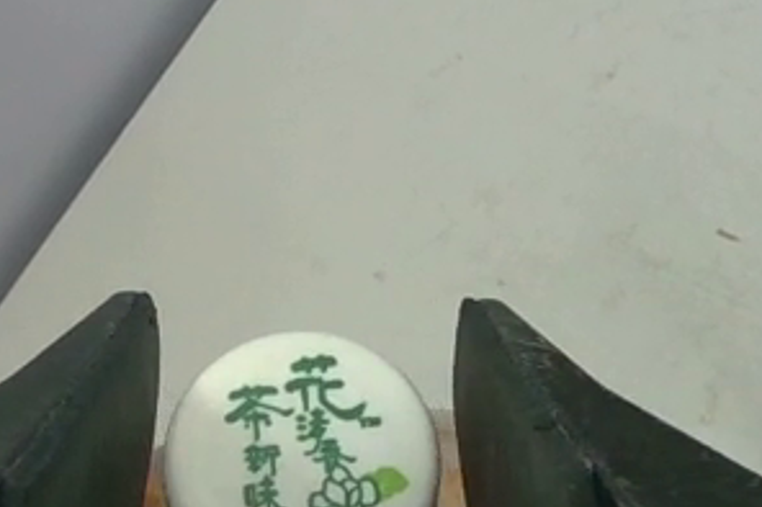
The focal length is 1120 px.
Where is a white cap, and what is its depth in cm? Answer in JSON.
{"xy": [297, 438], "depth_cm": 11.9}
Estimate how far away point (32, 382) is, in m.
0.107
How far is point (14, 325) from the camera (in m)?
0.725
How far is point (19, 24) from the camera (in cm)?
68.5
